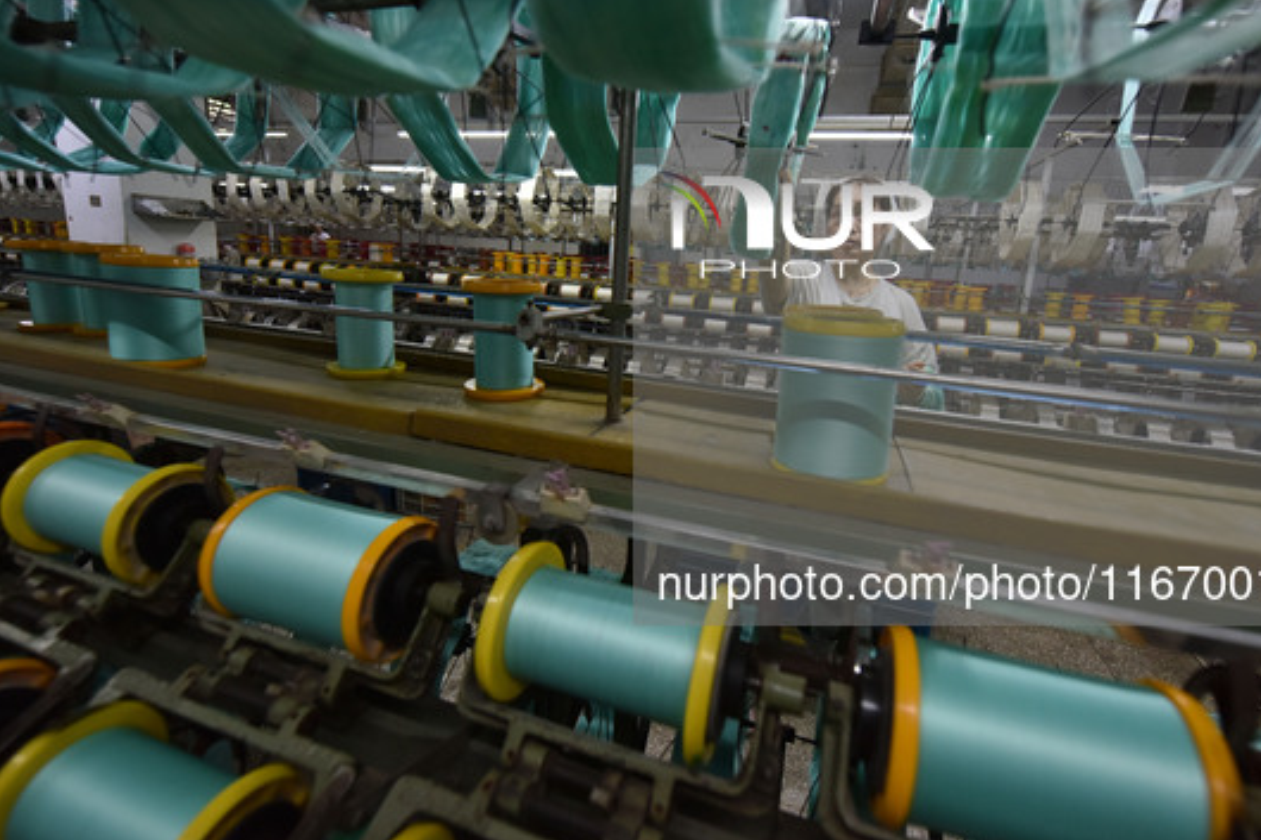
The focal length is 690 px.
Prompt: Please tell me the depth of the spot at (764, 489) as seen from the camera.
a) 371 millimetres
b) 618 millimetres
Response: a

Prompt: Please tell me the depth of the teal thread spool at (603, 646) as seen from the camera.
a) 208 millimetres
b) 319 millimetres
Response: b

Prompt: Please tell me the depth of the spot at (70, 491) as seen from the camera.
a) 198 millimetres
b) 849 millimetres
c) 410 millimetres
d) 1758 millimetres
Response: c

